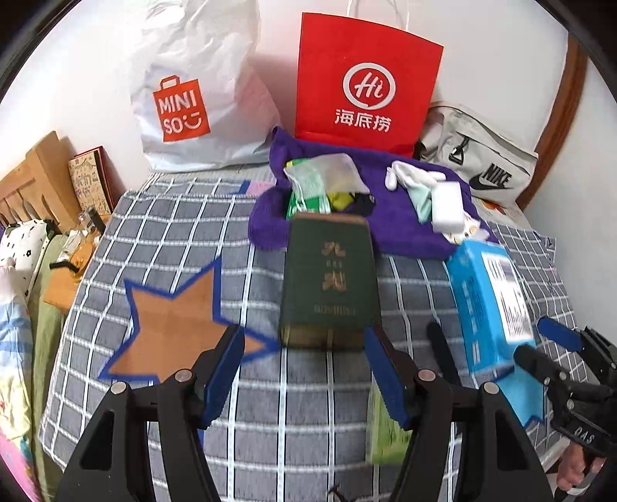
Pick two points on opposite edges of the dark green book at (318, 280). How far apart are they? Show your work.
Real size ≈ 7.6 cm
Endpoints: (283, 278), (377, 284)
Size in pixels = √((377 − 283)² + (284 − 278)²) = 94 px
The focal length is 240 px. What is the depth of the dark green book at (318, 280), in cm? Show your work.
Distance = focal length × real size / size in pixels = 240 × 7.6 / 94 = 19.4 cm
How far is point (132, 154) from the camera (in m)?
0.465
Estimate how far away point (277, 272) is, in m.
0.259
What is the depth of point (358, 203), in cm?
31.7
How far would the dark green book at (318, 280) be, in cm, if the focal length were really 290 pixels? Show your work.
Distance = focal length × real size / size in pixels = 290 × 7.6 / 94 = 23.4 cm
